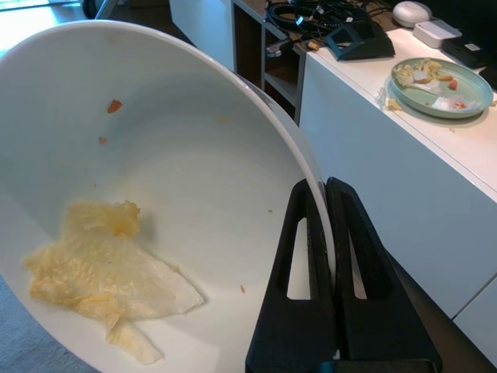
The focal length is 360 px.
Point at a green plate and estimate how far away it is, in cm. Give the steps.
Position in the image: (442, 88)
Edge pixels: (391, 69), (487, 107)
Apparent span = sqrt((487 - 391)^2 + (107 - 69)^2) = 103 px
True span ≈ 19.7 cm
Distance = focal length * true span / apparent span = 360 * 19.7 / 103 = 68.9 cm
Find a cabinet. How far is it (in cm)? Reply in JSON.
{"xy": [426, 183], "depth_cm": 64.3}
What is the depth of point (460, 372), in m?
0.767
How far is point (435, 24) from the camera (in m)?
0.895
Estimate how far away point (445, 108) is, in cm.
65.7
